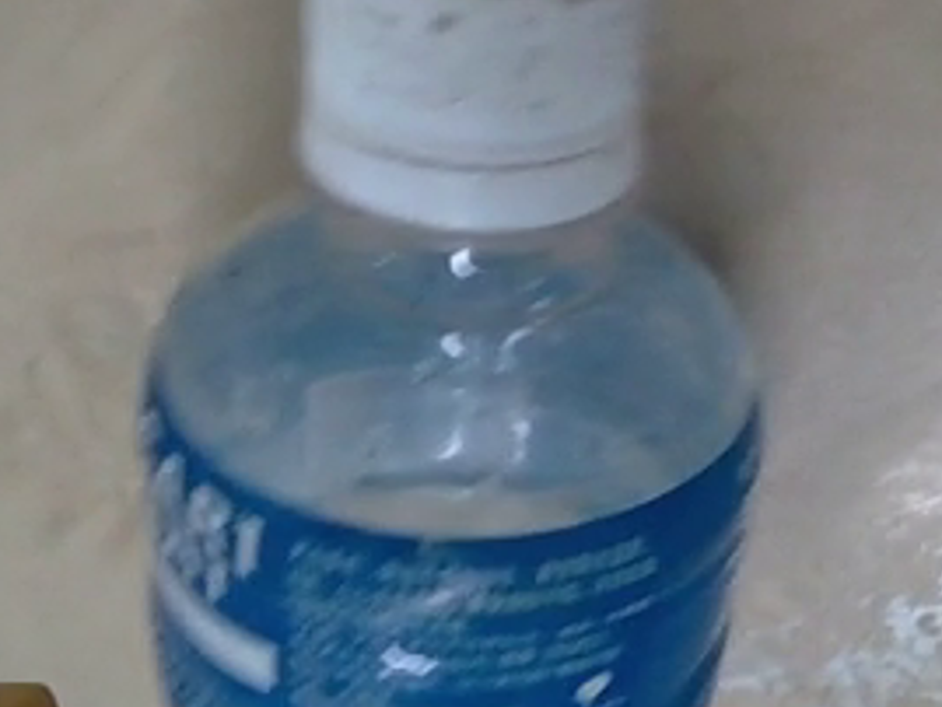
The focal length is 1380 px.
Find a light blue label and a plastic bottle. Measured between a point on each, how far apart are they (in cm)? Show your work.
Light blue label: pixel (414, 701), depth ≈ 12.5 cm
Plastic bottle: pixel (453, 439), depth ≈ 12.1 cm
Gap across the image ≈ 2.5 cm
Depth gap = 12.5 − 12.1 = 0.4 cm
Distance = √(gap across the image² + depth gap²) = √(2.5² + 0.4²) = 2.5 cm
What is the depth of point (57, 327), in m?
0.21
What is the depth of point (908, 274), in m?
0.16
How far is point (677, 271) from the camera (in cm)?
14.1
